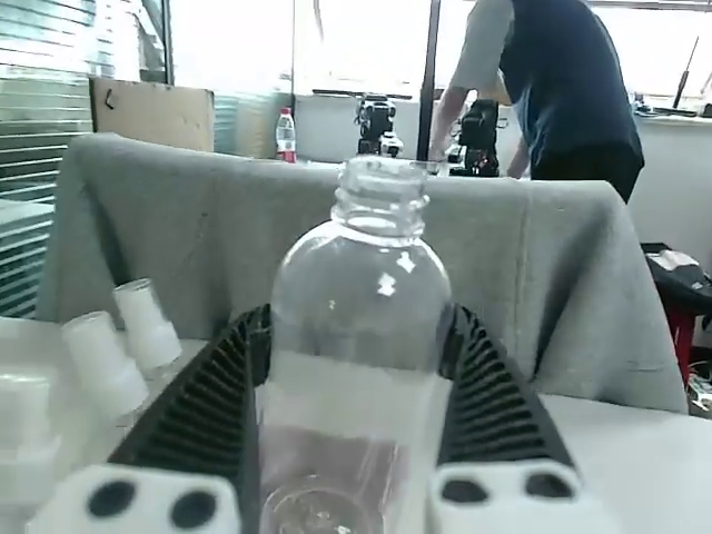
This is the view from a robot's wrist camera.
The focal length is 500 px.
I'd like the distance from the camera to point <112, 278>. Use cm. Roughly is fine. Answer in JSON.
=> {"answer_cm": 49}
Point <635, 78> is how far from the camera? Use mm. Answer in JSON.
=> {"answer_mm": 1832}
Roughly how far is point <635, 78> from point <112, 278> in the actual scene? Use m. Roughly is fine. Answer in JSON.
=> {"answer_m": 1.95}
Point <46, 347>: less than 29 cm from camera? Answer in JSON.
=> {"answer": false}
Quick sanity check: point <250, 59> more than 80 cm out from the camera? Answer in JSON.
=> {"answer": true}
